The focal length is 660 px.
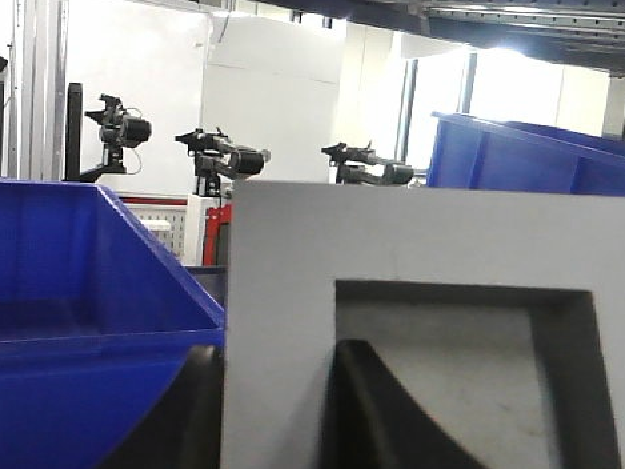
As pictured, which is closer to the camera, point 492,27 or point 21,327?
point 21,327

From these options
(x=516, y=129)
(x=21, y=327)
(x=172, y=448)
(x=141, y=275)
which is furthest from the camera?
(x=516, y=129)

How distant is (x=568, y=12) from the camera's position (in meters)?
0.80

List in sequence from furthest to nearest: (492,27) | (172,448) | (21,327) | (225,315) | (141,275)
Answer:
1. (492,27)
2. (21,327)
3. (141,275)
4. (225,315)
5. (172,448)

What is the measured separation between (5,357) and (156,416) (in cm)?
36.7

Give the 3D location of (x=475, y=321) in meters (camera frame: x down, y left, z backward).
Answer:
(0.017, -0.032, -0.134)

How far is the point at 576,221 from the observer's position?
0.419ft

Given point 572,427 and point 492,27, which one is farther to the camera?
point 492,27

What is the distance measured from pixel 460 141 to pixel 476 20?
20.4 cm

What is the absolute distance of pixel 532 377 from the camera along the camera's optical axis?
134 millimetres

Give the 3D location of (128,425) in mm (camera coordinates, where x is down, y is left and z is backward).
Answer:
(134, 129, -461)

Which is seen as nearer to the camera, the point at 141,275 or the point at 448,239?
the point at 448,239

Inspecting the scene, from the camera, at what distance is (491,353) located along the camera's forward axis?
134mm

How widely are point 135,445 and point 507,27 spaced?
120.6cm

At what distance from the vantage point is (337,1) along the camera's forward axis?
3.630ft

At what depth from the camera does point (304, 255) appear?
12.2 centimetres

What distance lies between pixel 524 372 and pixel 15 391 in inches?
14.36

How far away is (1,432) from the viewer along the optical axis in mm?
416

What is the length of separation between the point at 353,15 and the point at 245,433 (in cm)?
108.5

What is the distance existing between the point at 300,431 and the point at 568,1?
0.77 metres

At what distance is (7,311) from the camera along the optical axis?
82.3 cm

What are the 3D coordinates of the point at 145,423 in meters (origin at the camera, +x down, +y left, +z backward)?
(0.025, 0.022, -0.088)

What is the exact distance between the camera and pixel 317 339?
0.11 meters
